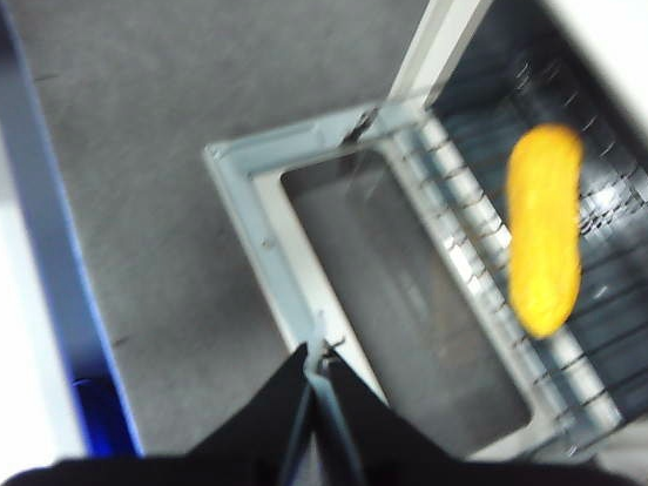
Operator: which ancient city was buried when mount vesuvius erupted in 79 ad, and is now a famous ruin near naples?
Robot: pompeii
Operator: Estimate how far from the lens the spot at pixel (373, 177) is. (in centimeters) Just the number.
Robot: 43
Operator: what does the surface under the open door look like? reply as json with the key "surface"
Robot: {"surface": "plain grey"}
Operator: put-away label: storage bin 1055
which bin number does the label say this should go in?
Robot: it should go in bin 1055.
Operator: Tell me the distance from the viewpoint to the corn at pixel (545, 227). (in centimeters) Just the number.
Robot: 30
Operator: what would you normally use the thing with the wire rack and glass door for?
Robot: toasting or baking food
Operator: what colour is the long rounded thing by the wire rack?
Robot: yellow
